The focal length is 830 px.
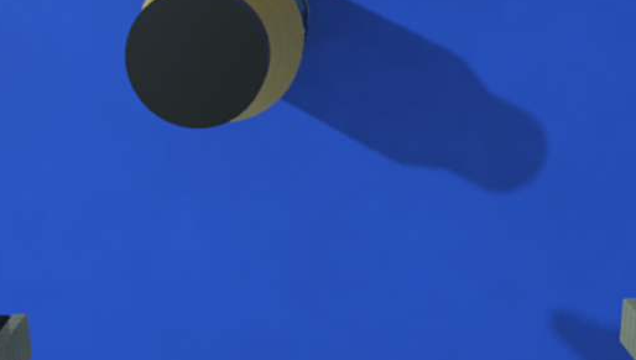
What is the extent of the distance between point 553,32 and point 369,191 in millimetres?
92

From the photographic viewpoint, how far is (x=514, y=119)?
314mm

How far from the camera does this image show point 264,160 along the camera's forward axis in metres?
0.32

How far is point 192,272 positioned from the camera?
0.33 m

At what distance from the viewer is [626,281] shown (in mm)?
331

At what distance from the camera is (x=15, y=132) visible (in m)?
0.32

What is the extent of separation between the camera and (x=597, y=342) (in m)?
0.34

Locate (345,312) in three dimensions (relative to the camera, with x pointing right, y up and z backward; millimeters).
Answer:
(11, -53, -335)

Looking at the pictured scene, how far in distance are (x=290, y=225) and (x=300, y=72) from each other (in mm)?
61

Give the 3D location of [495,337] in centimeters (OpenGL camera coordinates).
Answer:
(7.3, -6.4, -33.8)

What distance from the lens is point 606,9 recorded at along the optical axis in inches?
11.94

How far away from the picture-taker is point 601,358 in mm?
340

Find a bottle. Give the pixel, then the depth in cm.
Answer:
[217, 41], 17.4 cm
